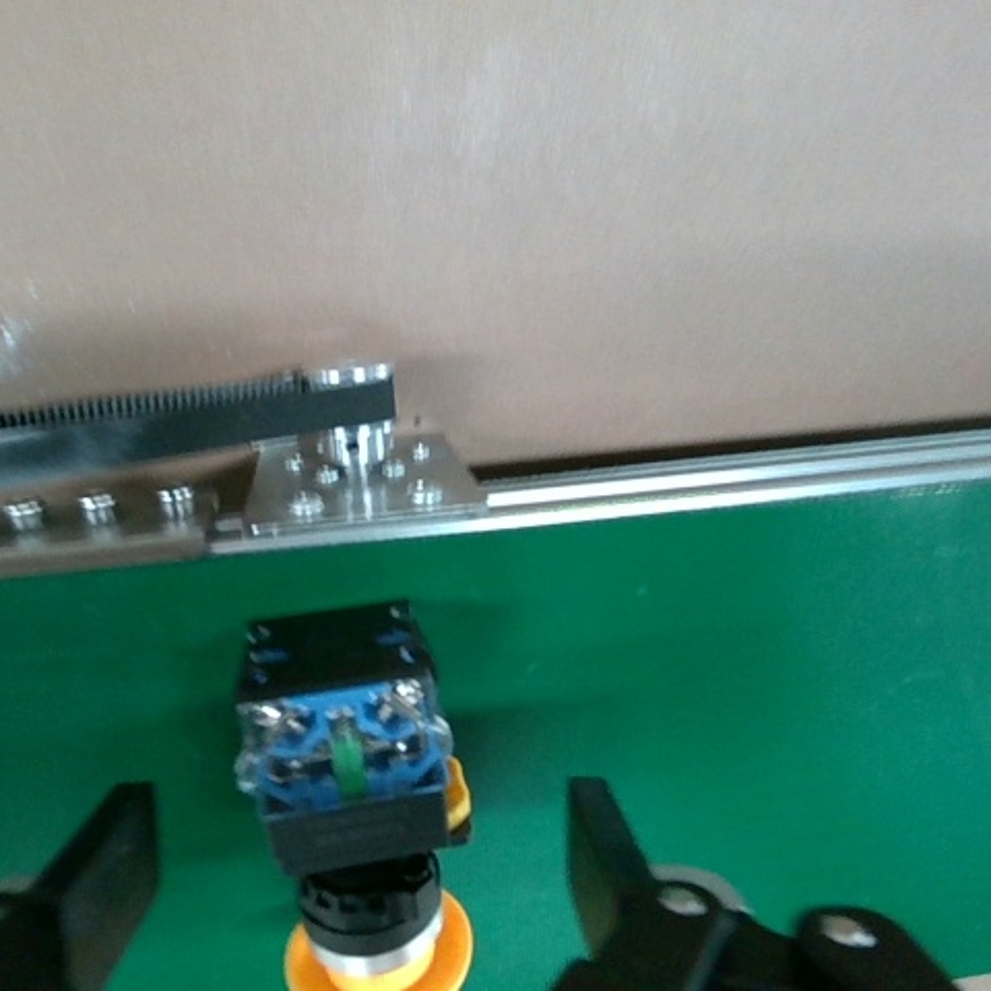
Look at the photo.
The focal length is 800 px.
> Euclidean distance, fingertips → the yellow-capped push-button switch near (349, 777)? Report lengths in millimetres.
roughly 29 millimetres
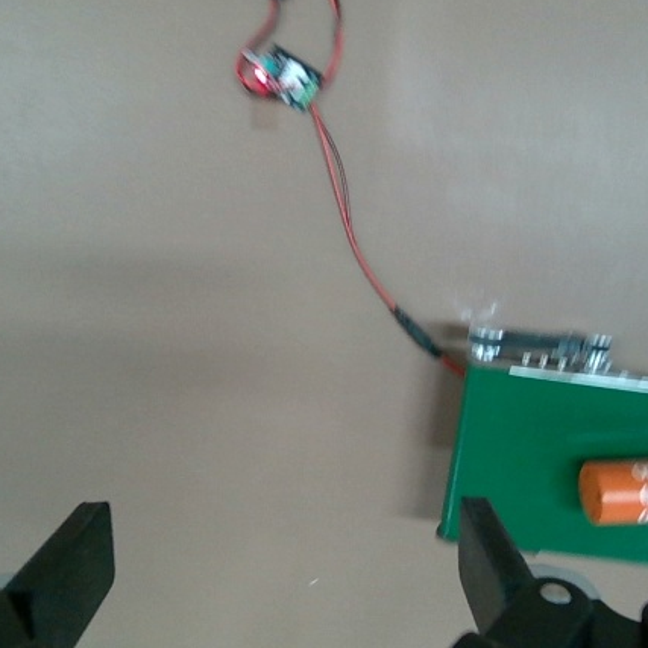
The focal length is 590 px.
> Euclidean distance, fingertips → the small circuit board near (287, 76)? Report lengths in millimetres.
roughly 398 millimetres
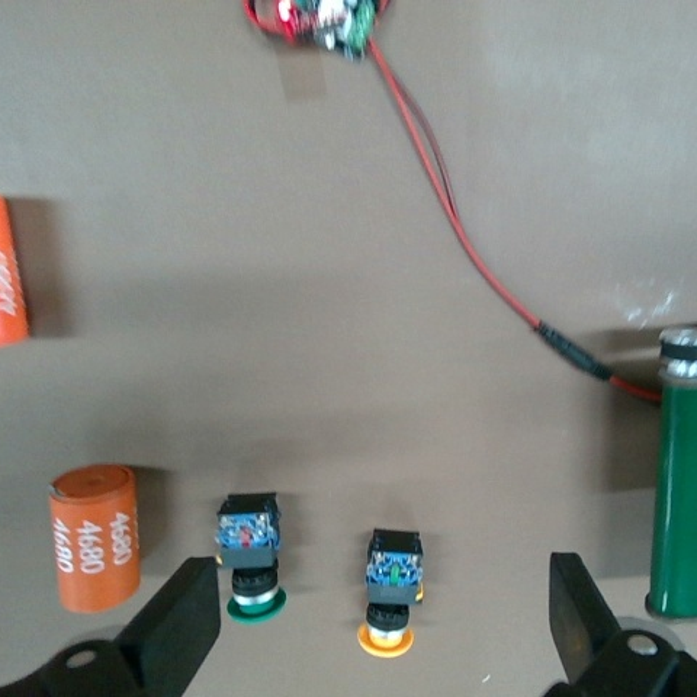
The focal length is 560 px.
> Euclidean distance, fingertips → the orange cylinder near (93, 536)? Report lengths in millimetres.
roughly 256 millimetres
